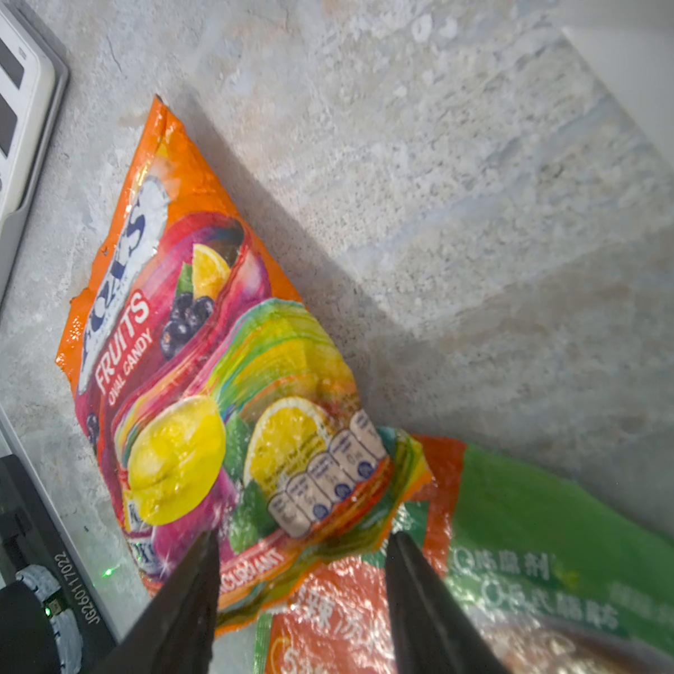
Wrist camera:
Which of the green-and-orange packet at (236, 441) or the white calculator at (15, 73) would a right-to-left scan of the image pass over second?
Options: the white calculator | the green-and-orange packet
the white calculator
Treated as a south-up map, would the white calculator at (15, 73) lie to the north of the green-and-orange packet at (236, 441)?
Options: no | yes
no
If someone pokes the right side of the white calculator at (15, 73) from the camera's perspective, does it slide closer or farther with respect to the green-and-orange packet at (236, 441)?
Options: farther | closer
farther
